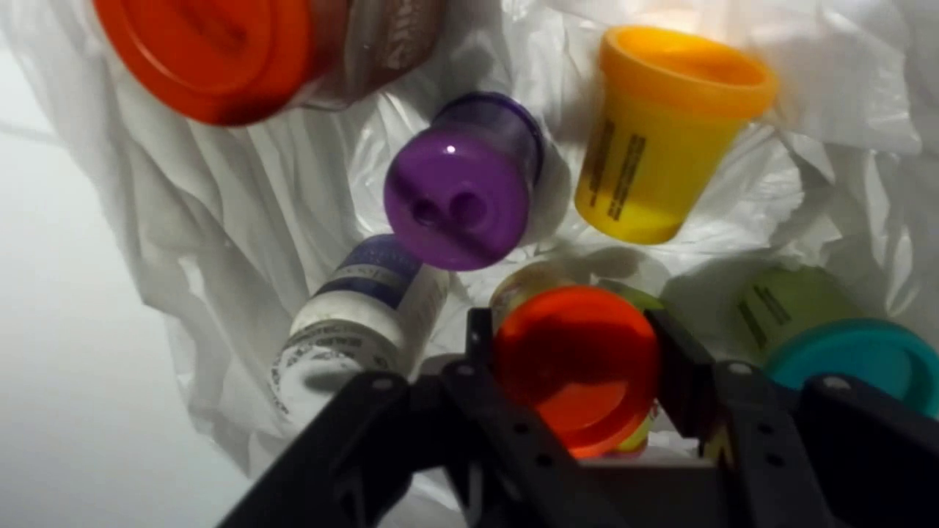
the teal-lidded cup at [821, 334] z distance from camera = 6.4 inches
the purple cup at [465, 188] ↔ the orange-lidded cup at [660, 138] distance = 2.2 inches
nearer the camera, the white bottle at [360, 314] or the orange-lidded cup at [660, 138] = The orange-lidded cup
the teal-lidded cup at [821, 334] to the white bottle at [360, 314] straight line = 5.7 inches
